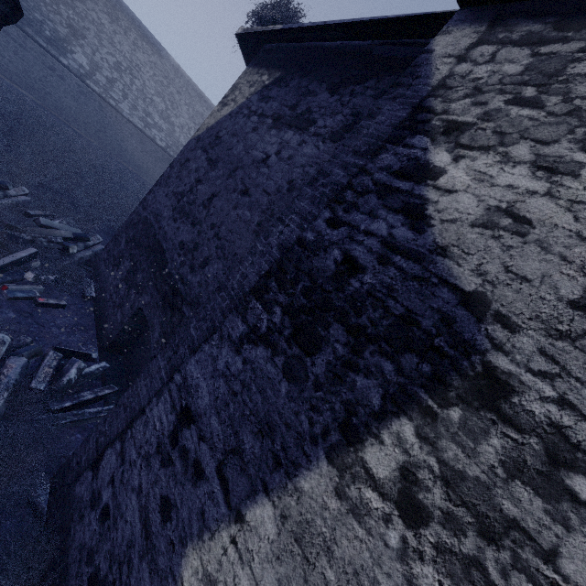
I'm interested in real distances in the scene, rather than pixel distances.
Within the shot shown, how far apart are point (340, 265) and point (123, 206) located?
534 inches

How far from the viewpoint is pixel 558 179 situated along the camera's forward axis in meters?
1.68

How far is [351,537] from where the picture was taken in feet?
5.11

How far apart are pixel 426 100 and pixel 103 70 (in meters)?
26.9

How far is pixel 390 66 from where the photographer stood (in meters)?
4.04

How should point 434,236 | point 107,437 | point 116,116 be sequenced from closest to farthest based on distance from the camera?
point 434,236
point 107,437
point 116,116

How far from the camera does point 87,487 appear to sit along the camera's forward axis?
3061 millimetres

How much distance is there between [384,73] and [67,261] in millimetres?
7737

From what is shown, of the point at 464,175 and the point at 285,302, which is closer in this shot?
the point at 464,175

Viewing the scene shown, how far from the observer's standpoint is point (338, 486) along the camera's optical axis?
66.7 inches

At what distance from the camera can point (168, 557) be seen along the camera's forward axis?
7.07ft

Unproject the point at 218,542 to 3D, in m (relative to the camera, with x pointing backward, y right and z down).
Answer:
(-1.98, -0.50, 1.69)

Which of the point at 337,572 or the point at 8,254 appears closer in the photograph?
the point at 337,572

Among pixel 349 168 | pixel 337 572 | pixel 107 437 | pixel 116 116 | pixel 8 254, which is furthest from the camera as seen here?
pixel 116 116

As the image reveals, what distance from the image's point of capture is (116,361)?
5.86 m

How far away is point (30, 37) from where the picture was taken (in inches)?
680

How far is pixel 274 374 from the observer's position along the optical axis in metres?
2.27

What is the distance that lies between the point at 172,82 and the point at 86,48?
6937mm

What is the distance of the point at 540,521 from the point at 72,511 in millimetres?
4006

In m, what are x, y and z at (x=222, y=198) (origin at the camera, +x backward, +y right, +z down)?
(-5.28, -1.26, -1.71)

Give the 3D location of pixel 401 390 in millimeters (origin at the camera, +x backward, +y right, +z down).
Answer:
(-1708, 632, 568)

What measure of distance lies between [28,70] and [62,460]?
2511cm
